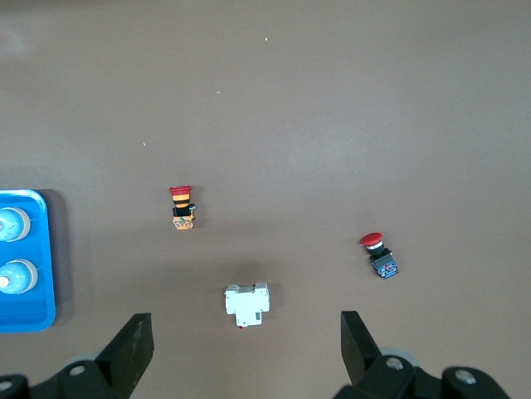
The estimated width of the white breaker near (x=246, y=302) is 76 mm.
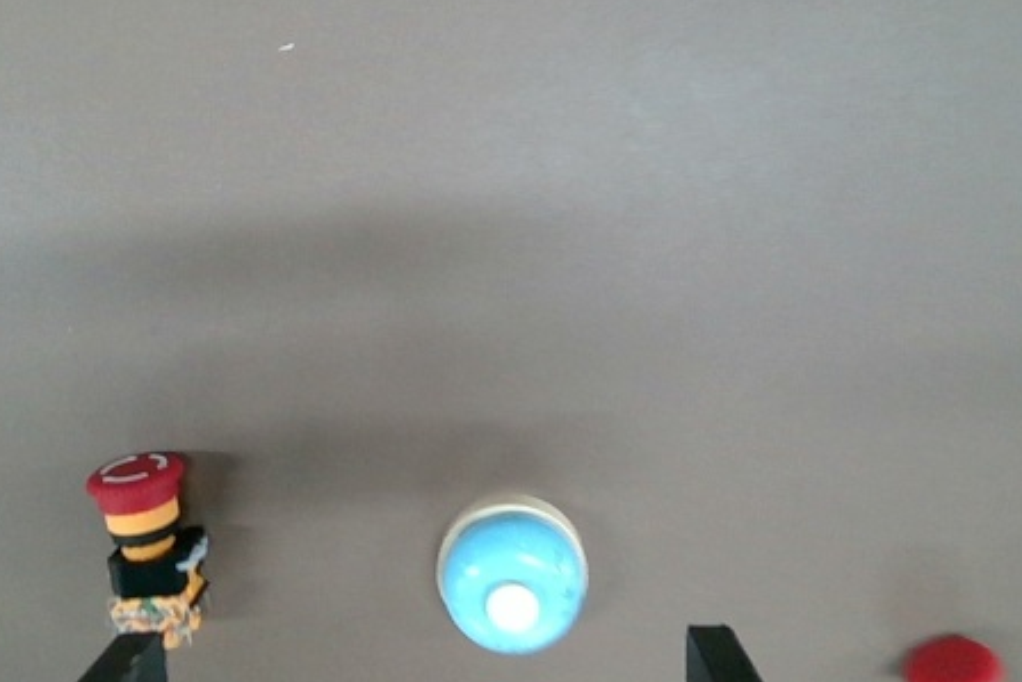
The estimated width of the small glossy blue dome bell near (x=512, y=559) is 61 mm.
